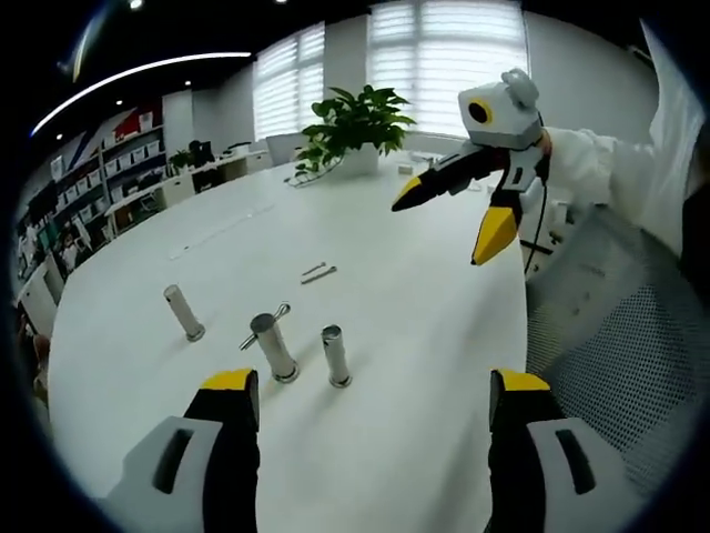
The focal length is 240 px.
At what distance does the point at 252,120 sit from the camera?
3.20 metres

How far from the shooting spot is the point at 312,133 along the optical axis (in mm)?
737

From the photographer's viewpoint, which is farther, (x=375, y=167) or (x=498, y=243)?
(x=375, y=167)

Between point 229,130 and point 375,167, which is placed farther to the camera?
point 229,130

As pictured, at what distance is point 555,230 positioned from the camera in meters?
1.27

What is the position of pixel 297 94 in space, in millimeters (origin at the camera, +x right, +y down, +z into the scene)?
(-1033, -2528, 2572)

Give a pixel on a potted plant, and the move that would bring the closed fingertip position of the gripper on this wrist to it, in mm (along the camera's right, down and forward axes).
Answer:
(355, 123), offset (-53, -567, 584)

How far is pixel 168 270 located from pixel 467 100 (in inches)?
20.03

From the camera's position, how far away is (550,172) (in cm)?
18.9

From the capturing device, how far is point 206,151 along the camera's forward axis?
8.312ft

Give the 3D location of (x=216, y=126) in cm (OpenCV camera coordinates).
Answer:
(-344.1, -326.2, 371.1)

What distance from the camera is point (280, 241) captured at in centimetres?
39.1

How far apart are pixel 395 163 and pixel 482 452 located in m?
1.21

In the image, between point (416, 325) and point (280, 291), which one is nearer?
point (416, 325)

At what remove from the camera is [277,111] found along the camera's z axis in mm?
2879

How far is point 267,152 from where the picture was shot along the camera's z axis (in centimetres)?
271.1

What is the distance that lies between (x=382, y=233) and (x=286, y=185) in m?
0.51

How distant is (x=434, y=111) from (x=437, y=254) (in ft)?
7.38

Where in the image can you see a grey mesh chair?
[621,334]
